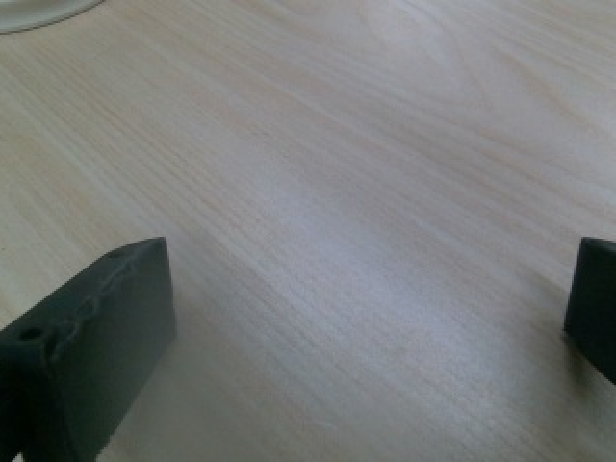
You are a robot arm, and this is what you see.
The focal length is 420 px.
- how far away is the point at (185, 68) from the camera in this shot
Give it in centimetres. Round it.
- 14 centimetres
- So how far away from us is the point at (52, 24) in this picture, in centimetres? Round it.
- 15 centimetres
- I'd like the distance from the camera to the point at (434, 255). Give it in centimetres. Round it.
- 11 centimetres
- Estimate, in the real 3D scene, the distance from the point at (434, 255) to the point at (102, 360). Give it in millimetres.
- 77 millimetres
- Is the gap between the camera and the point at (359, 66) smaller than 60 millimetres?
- no
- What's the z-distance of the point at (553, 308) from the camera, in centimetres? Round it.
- 10 centimetres
